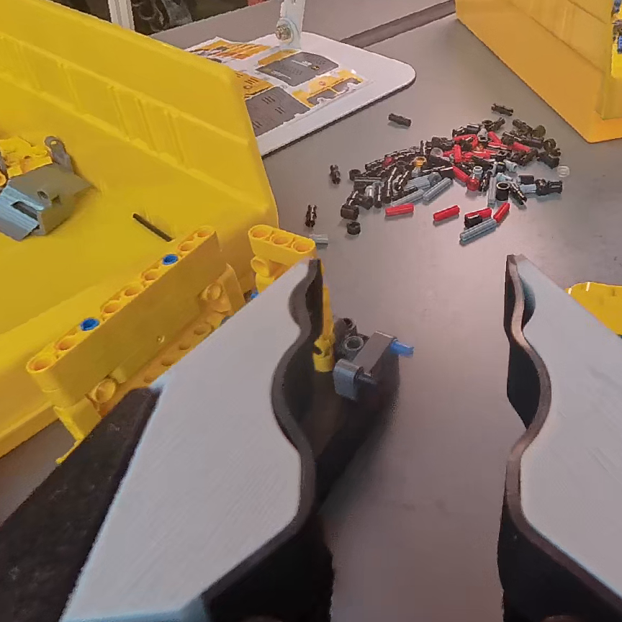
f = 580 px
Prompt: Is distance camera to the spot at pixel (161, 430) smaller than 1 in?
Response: Nope.

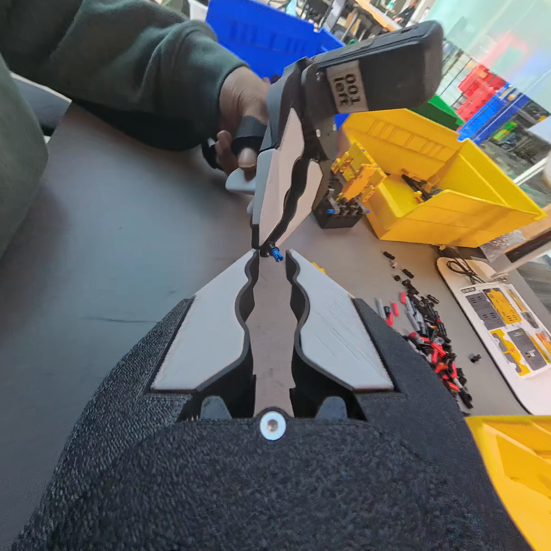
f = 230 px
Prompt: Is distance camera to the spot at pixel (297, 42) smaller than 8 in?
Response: Nope.

